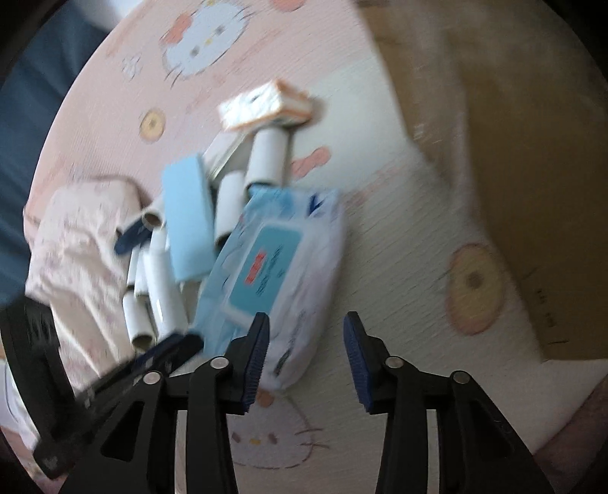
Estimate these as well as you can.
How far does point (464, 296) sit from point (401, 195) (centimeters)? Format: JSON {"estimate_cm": 10.2}
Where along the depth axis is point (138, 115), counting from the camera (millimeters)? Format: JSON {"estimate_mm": 320}
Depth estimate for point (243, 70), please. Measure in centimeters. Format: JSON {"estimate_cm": 34.3}
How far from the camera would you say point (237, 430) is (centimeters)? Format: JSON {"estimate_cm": 16.7}
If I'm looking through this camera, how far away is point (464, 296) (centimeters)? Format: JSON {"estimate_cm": 14.3}
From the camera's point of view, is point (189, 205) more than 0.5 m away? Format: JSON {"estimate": false}
